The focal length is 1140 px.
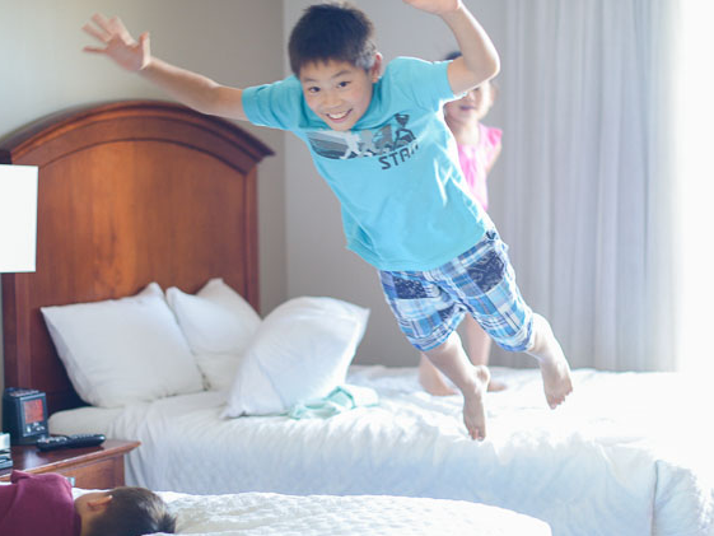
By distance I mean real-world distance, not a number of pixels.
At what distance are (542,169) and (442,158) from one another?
2.02 m

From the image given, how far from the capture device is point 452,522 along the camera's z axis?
2.32m

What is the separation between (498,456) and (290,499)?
2.66 feet

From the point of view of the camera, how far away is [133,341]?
400cm

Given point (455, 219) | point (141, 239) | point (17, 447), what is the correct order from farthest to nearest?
1. point (141, 239)
2. point (17, 447)
3. point (455, 219)

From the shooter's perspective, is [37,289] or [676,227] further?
[676,227]

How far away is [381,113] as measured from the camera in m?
2.76

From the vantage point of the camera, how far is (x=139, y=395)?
392 centimetres

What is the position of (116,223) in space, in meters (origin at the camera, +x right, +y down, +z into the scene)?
(-0.88, -0.16, 4.18)

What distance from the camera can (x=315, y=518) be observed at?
237 cm

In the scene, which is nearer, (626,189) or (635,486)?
(635,486)

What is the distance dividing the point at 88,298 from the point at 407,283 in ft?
4.83

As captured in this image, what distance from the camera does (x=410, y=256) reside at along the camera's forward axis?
296 centimetres

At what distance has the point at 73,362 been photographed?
3.89 metres

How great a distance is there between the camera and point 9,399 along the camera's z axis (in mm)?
3596

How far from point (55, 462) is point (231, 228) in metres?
1.75

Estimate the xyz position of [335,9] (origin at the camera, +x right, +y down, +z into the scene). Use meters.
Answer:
(-0.05, -0.61, 2.70)

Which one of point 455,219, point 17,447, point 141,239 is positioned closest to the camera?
point 455,219

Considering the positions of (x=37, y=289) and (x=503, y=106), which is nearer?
(x=37, y=289)

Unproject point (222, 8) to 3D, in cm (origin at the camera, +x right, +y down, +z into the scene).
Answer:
(-58, -111, 489)

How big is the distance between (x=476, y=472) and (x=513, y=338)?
15.4 inches

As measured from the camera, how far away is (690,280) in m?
4.64

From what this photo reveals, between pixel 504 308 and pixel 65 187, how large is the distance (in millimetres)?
1728
